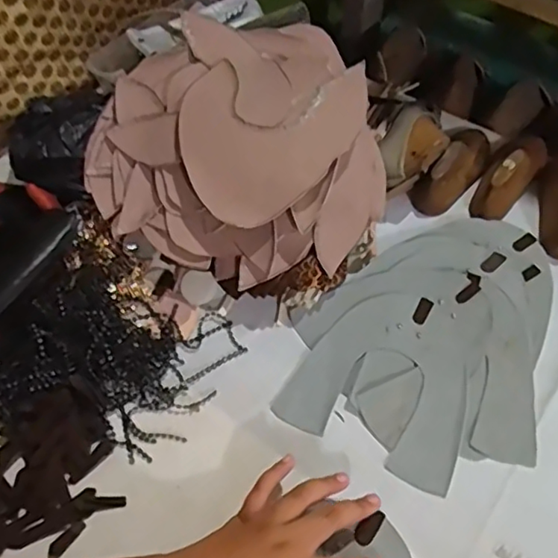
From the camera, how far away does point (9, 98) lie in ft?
2.197

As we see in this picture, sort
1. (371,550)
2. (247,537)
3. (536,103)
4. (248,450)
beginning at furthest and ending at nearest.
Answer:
1. (536,103)
2. (248,450)
3. (371,550)
4. (247,537)

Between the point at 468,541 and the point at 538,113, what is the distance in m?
0.625

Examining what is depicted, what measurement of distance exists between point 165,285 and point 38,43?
32.0 cm

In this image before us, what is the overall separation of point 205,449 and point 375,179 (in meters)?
0.280

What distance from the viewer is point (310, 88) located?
1.731ft

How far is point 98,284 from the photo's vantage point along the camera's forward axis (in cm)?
56.0

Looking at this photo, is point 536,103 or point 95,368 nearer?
point 95,368

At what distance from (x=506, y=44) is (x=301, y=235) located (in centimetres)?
79.7

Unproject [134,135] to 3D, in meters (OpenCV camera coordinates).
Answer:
(-0.140, -0.140, 0.573)

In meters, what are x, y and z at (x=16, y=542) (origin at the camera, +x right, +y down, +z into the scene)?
(-0.196, 0.197, 0.440)

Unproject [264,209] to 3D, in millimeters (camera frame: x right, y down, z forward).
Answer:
(-12, -58, 495)

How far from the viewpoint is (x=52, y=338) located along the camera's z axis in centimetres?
51.4

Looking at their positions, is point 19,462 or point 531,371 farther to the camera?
point 531,371

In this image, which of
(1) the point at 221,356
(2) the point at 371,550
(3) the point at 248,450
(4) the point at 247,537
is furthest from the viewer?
(1) the point at 221,356

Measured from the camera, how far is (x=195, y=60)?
586 millimetres

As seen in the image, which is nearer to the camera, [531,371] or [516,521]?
[516,521]

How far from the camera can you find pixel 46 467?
0.463m

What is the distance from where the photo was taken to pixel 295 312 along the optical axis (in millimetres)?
561

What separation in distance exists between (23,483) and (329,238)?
0.319 metres

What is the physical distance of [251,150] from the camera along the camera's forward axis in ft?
1.654

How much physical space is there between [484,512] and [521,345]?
15.6cm

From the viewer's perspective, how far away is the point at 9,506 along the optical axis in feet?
1.475
